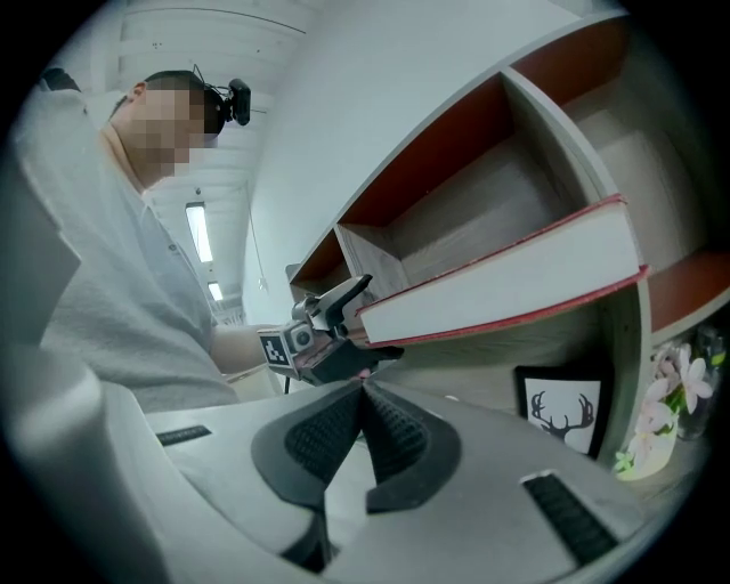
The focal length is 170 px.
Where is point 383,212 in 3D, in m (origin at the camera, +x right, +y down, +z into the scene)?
(0.031, -0.140, 0.295)

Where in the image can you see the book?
(502, 280)

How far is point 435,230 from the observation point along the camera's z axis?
11.14 inches

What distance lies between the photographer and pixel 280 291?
1.018 meters

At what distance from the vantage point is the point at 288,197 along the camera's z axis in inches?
27.63

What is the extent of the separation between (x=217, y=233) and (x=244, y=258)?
573 mm

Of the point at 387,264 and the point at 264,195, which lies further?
the point at 264,195

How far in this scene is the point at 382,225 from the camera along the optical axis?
33.7 centimetres

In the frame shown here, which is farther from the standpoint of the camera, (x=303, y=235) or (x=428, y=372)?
(x=303, y=235)

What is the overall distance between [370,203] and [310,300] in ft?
0.587

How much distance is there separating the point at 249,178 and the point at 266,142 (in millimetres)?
626

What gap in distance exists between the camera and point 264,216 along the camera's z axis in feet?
3.381

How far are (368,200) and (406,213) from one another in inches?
3.87

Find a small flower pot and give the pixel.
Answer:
(668,423)

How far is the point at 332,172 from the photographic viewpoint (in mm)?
452

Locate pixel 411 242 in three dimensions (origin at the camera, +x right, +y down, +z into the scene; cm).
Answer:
(8.6, -9.2, 32.0)

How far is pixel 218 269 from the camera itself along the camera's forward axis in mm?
2644

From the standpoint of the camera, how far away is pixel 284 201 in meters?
0.736

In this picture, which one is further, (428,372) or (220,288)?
(220,288)
